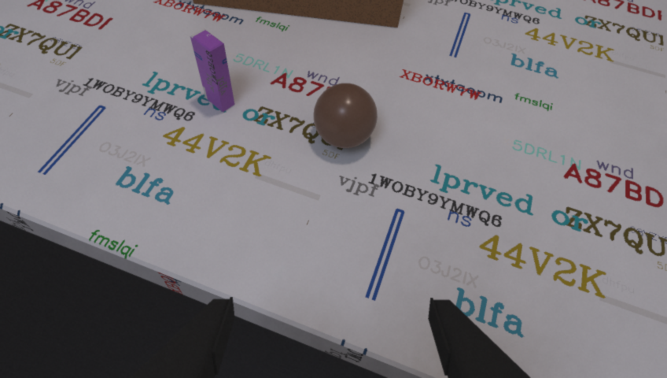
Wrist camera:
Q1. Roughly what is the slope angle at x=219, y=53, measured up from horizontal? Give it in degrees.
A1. 90

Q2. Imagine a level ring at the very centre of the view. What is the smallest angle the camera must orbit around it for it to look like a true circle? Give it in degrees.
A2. 33

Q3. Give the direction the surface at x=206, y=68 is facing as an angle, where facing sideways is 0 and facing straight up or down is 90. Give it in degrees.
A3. 0

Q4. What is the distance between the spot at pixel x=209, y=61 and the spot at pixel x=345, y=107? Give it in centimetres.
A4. 9

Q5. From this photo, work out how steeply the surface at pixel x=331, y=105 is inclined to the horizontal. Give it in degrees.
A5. 37

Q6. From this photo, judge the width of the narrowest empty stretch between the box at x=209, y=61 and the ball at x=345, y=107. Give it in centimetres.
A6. 6

